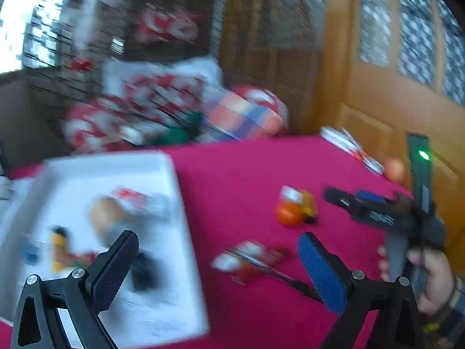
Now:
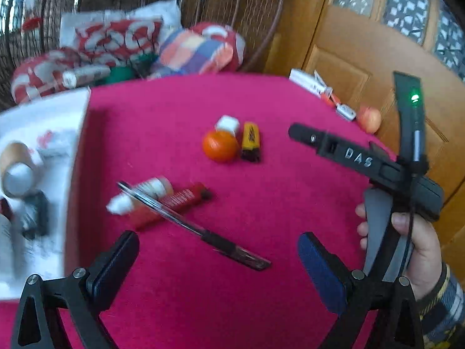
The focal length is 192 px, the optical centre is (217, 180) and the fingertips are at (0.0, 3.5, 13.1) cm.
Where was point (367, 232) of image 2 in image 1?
[389, 268]
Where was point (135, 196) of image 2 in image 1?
[241, 257]
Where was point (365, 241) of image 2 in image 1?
[388, 274]
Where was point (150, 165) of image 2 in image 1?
[237, 229]
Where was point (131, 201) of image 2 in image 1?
[239, 261]
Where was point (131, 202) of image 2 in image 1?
[239, 262]
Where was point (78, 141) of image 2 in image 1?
[182, 206]
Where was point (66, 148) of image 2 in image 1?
[162, 211]
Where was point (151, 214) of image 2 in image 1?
[255, 270]
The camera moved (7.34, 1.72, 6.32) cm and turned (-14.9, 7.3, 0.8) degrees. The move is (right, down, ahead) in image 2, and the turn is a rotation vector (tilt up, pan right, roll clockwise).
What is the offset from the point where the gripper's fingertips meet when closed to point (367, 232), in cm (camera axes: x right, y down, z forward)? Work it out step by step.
Same point in image 1: (389, 268)
Lens distortion: too large to triangulate
Depth ≈ 13.6 cm
Right of the camera ≈ 14.2 cm
Down from the camera ≈ 4.9 cm
From the fingertips = (right, down, depth) - fingertips = (14.2, 4.9, 13.6) - (0.0, 3.5, 13.1) = (14.2, 1.4, 0.5) cm
If I closed now, would that point be between the fingertips? no
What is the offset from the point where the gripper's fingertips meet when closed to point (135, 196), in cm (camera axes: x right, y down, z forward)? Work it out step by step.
Same point in image 1: (241, 257)
Lens distortion: too large to triangulate
Depth ≈ 15.8 cm
Right of the camera ≈ -7.2 cm
Down from the camera ≈ 1.4 cm
From the fingertips = (right, down, depth) - fingertips = (-7.2, 1.4, 15.8) - (0.0, 3.5, 13.1) = (-7.2, -2.1, 2.7) cm
If I closed now, would that point be between the fingertips? no
